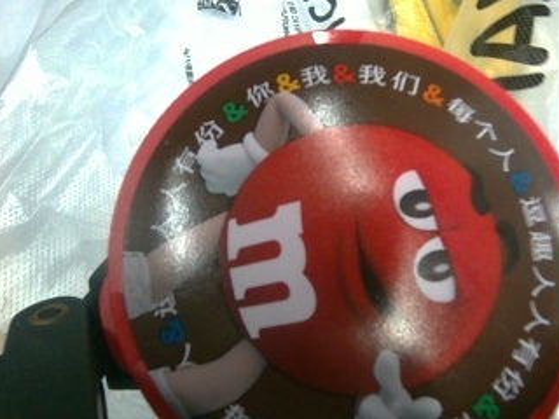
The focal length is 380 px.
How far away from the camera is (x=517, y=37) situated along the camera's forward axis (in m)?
0.129

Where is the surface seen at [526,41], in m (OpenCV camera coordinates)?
(0.084, -0.057, 0.127)

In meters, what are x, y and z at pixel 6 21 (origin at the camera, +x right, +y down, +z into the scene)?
(-0.100, -0.069, 0.138)

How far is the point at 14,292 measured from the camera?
0.360ft

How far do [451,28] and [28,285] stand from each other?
0.179 meters

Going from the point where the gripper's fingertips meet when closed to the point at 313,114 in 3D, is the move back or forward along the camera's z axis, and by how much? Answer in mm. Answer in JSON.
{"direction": "back", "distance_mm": 65}

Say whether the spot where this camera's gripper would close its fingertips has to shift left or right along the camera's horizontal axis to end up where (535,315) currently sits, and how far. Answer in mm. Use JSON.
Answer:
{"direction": "right", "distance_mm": 20}

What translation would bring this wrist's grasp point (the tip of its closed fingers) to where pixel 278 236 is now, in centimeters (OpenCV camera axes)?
(-1.0, -0.5, -6.8)

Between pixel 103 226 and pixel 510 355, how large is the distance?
0.384 ft

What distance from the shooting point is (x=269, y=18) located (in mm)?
179

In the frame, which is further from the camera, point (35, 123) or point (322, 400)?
point (35, 123)

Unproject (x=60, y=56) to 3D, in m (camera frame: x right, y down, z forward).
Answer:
(-0.074, -0.052, 0.128)

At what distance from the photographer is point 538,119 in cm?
12.0

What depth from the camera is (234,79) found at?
0.048 meters

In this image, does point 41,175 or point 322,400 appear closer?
point 322,400

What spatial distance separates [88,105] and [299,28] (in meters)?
0.100

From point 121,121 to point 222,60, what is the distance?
0.054 metres

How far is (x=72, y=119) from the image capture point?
128 millimetres

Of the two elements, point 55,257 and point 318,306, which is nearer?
point 318,306

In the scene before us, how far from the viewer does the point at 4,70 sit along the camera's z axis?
13.3 cm

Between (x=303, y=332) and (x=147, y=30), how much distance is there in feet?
0.578

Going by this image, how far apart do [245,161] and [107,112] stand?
0.463ft

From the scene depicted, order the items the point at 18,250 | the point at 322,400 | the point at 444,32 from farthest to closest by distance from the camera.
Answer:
the point at 444,32
the point at 18,250
the point at 322,400

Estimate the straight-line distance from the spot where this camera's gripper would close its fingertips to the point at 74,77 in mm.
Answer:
98

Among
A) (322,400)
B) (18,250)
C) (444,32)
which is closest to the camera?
(322,400)

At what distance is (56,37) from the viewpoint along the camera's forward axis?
12.9 cm

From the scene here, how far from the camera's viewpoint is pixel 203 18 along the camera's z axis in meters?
0.179
